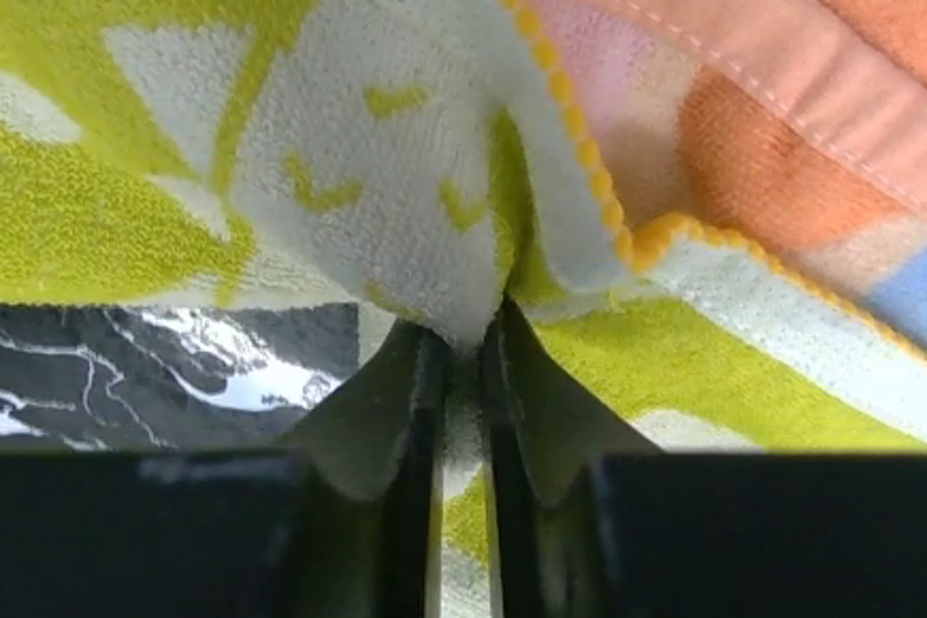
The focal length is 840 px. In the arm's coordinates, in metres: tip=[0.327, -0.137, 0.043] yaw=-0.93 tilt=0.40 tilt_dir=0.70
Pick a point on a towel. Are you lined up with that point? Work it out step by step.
Towel: pixel (173, 39)
Spot straight below the gripper: (463, 307)
Error right in the image ≈ -0.037 m
Error up in the image ≈ 0.054 m
Image right, in the arm's axes = (cos(yaw), sin(yaw)) = (cos(-0.93), sin(-0.93)) = (0.598, -0.802)
Image up, in the arm's axes = (-sin(yaw), cos(yaw)) = (0.802, 0.598)
Move = error right × image right + error up × image up = -0.037 × (0.598, -0.802) + 0.054 × (0.802, 0.598) = (0.021, 0.062) m
Target = tip + move = (0.327, -0.137) + (0.021, 0.062) = (0.348, -0.075) m
Distance to move = √(0.021² + 0.062²) = 0.065 m
Lined up (within 0.02 m)? 0.065 ≥ 0.02, so no
